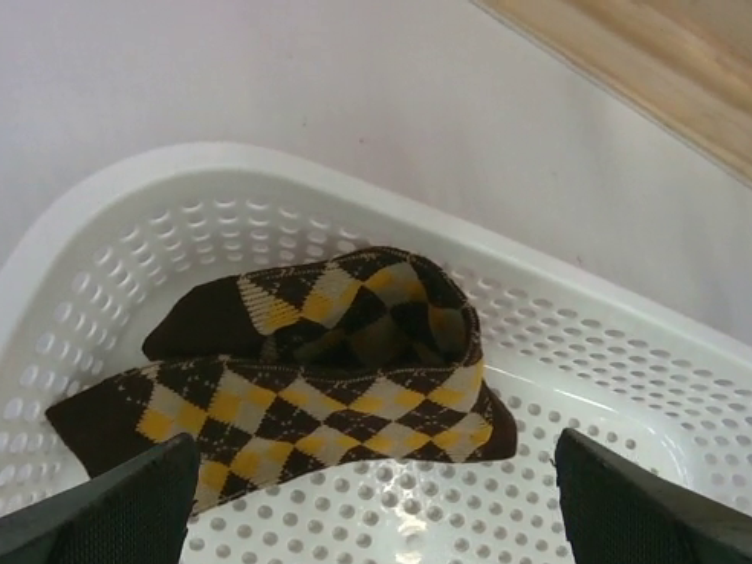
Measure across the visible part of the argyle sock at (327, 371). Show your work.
True size ≈ 15.8 cm
Endpoints: (51, 420), (481, 345)
Size in the image = √((481 - 51)² + (420 - 345)²) = 436 px
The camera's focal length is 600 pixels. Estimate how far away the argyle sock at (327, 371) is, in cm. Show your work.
Distance = focal length · true size / size in the image = 600 · 15.8 / 436 = 21.7 cm
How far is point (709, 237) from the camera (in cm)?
34.5
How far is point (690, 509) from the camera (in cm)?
9.5
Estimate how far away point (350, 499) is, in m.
0.278
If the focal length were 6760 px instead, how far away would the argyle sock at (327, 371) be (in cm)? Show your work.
Distance = focal length · true size / size in the image = 6760 · 15.8 / 436 = 245.0 cm
